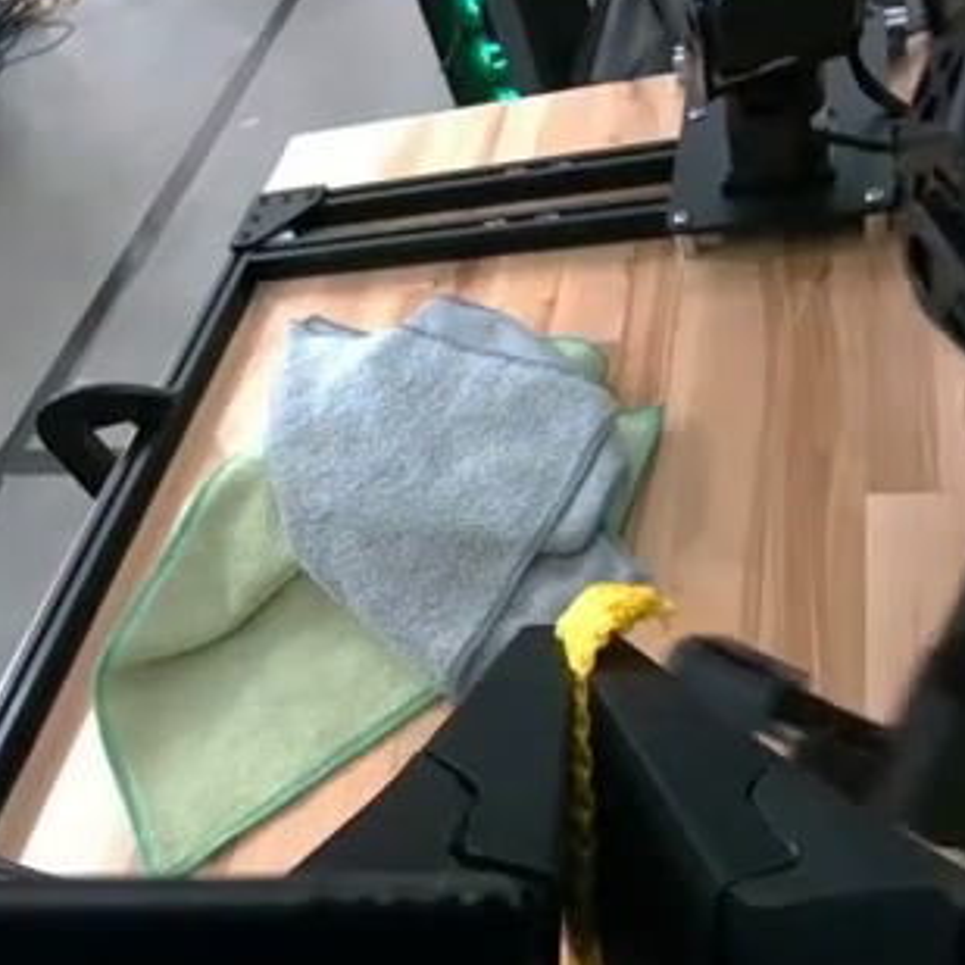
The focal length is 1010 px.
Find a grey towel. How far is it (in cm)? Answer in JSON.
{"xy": [438, 448], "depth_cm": 52.0}
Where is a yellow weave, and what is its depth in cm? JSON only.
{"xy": [585, 632], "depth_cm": 10.0}
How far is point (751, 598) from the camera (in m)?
0.457
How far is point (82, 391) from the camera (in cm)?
63.5
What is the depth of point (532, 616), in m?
0.471
